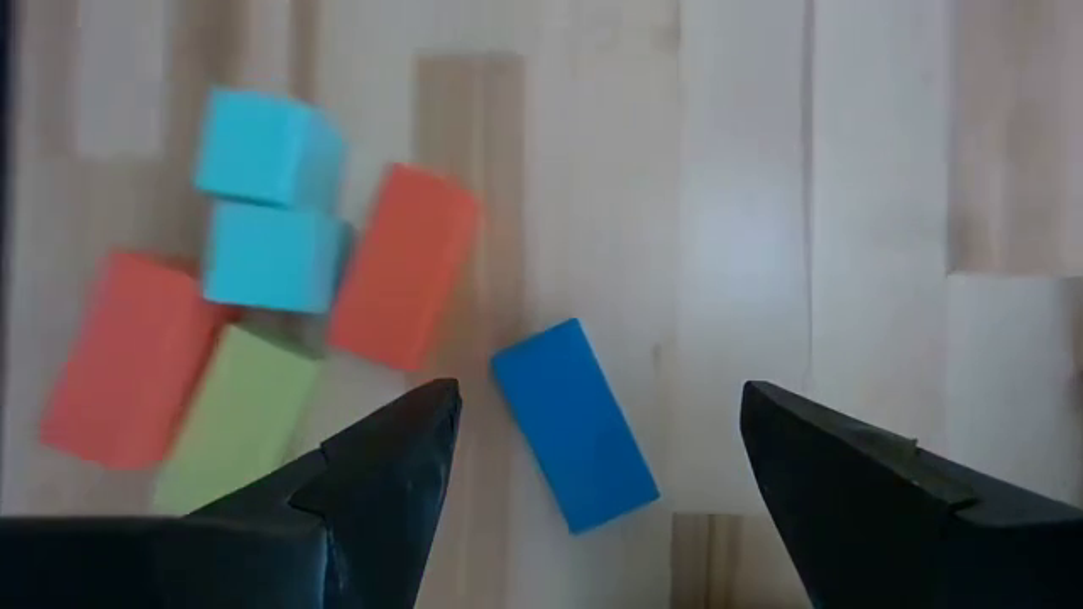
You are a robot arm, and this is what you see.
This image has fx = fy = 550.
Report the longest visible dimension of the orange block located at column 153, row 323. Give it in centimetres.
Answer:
6.0 cm
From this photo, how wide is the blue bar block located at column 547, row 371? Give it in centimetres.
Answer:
2.9 cm
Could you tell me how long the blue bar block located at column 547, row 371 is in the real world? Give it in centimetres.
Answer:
6.0 cm
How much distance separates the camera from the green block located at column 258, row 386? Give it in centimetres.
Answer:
16.8 cm
